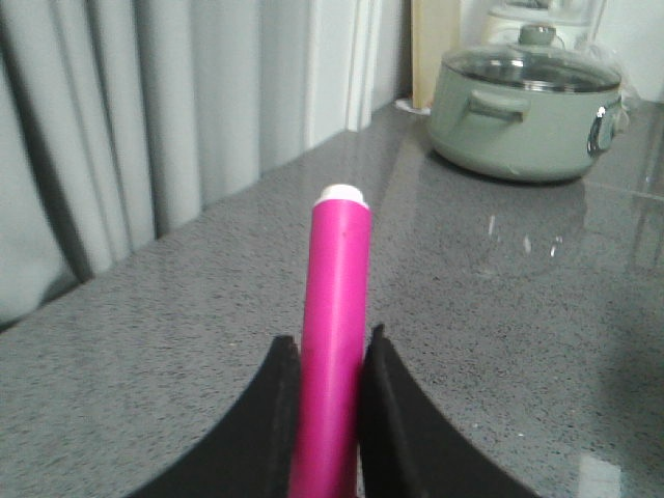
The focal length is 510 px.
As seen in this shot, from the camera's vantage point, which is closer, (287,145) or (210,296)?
(210,296)

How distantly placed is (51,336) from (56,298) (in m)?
0.09

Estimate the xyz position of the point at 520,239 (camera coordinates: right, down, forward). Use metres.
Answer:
(0.201, 0.011, 0.550)

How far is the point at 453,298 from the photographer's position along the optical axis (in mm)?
456

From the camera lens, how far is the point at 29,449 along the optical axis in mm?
310

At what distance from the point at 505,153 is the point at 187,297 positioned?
0.44 meters

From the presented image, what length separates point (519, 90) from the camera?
24.81 inches

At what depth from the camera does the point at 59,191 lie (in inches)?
17.43

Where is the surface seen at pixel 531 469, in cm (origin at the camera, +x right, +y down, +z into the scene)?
(12.1, 14.7, 31.4)

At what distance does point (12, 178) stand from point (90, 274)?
0.12m

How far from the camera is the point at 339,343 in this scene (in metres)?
0.11

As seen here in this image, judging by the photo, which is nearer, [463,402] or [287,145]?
[463,402]

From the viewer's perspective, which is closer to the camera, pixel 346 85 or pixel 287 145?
pixel 287 145

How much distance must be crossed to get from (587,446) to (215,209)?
41.5 centimetres

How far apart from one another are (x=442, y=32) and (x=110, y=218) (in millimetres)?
784

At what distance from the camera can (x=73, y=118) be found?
1.321 ft

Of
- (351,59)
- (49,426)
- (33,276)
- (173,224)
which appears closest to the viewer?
(49,426)

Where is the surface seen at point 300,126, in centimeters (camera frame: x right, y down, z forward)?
(-4.7, -15.0, 74.9)

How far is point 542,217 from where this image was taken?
0.60 metres

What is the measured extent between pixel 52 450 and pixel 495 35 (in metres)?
0.98

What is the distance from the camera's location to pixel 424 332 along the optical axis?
0.41m

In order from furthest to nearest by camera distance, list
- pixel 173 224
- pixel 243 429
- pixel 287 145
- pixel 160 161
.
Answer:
pixel 287 145
pixel 173 224
pixel 160 161
pixel 243 429

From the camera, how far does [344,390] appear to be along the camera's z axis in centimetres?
10.6
